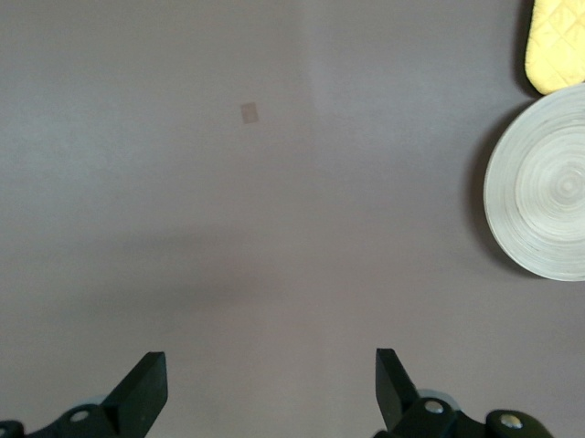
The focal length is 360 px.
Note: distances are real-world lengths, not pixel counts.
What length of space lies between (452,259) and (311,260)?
9.16 inches

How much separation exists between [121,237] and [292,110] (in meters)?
0.344

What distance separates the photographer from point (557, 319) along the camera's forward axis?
60.0 centimetres

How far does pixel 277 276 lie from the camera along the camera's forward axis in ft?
1.920

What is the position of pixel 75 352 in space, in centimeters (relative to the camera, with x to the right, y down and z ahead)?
(-38.0, 22.5, 60.7)

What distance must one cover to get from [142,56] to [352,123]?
33.6cm

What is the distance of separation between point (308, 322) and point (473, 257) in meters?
0.294

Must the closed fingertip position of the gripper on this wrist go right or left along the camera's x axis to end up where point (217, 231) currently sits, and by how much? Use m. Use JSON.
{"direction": "left", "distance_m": 0.116}

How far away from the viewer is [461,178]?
56.2 centimetres

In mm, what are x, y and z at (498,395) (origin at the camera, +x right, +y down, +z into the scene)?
(360, 306, 621)

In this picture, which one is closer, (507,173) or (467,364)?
(507,173)

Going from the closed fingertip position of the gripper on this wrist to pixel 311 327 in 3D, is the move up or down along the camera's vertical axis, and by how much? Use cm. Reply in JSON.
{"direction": "down", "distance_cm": 11.4}

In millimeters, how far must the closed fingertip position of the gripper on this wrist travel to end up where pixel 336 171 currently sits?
427

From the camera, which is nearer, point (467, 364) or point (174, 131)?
point (174, 131)

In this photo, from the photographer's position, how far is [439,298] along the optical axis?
23.35 inches

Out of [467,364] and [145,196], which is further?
[467,364]

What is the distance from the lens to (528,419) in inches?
3.70

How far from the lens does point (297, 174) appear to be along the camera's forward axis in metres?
0.560

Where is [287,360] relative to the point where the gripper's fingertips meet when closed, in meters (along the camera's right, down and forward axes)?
(-0.003, 0.176, 0.445)

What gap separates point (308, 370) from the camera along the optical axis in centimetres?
61.2

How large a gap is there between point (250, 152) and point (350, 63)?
204mm

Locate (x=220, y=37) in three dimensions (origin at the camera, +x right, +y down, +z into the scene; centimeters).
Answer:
(-11.2, -27.9, 52.9)

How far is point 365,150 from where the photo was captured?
0.555 m

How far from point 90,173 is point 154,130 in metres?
0.124

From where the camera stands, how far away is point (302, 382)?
0.616 m
